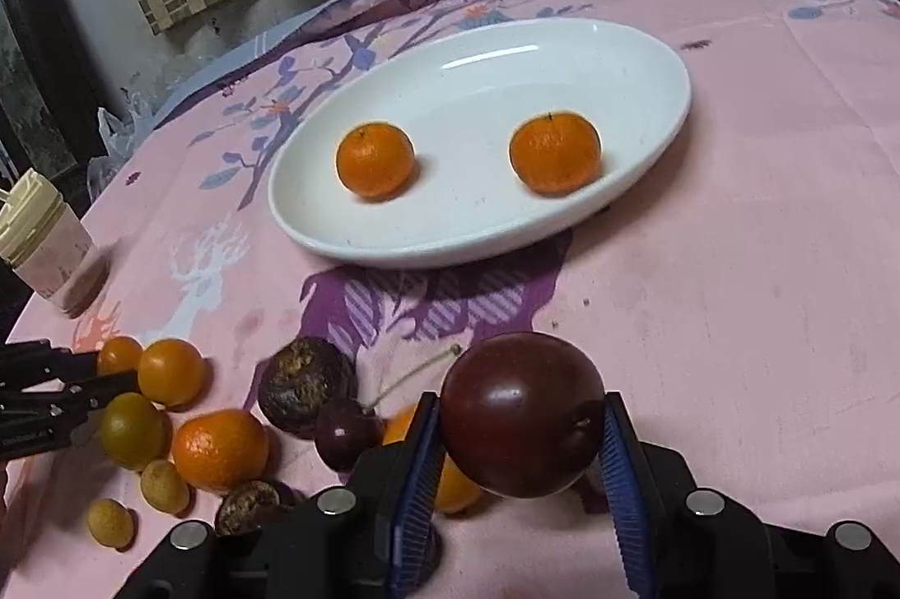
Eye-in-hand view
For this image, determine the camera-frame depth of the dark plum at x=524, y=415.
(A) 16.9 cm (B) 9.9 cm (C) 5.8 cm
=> (B)
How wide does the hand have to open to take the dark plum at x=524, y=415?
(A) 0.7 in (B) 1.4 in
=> (B)
